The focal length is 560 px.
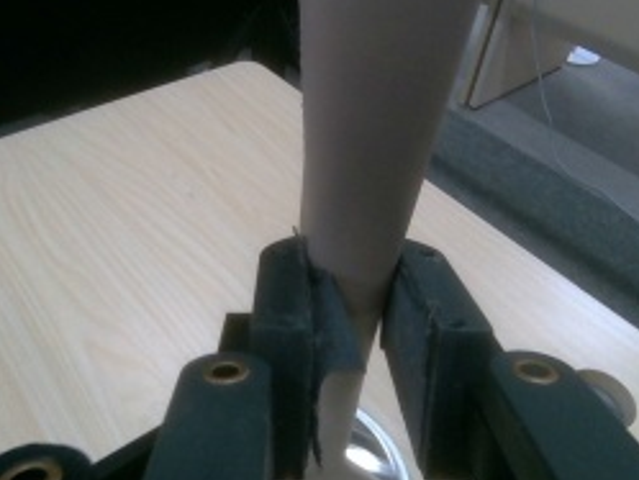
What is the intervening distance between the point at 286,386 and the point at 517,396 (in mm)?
30

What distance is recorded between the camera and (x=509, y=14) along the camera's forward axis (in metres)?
1.754

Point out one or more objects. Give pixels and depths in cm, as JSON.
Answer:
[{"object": "spoon", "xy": [381, 101], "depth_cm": 6.9}]

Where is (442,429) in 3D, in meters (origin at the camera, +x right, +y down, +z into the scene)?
(0.017, 0.027, 0.080)

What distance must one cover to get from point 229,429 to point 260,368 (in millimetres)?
12

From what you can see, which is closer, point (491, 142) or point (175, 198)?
point (175, 198)

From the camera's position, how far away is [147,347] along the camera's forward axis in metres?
0.404

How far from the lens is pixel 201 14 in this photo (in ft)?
2.746

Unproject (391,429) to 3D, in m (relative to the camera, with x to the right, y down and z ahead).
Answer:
(0.049, 0.130, 0.382)

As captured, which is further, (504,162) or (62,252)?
(504,162)

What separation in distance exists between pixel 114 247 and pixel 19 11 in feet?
1.256

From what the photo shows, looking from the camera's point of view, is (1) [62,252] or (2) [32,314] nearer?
(2) [32,314]

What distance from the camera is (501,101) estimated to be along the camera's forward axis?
2.076m

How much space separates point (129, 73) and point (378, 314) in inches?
30.81

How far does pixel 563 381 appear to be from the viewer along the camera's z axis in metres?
0.071

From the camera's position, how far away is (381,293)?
101mm

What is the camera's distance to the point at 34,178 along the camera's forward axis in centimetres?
51.7

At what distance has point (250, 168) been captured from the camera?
56.0 centimetres
